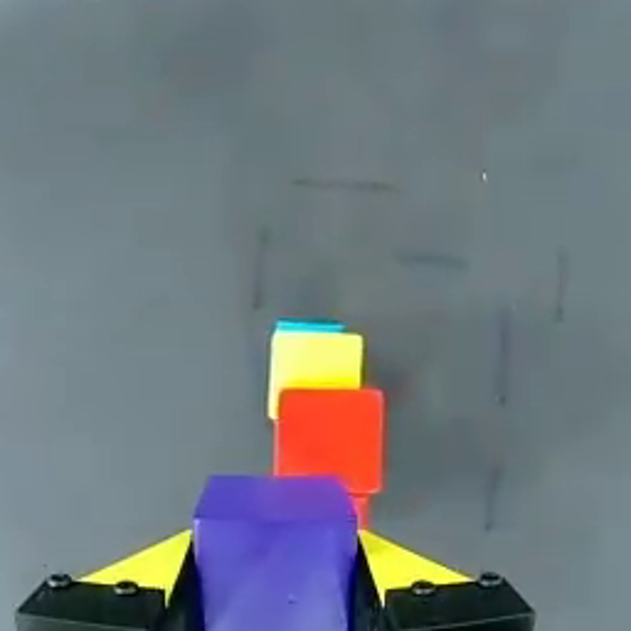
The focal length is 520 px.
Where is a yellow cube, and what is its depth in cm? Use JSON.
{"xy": [304, 356], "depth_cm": 17.3}
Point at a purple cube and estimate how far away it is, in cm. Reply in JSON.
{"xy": [274, 538], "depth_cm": 9.3}
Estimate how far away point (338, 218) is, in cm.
26.2
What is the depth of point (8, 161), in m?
0.274
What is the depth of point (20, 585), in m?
0.273
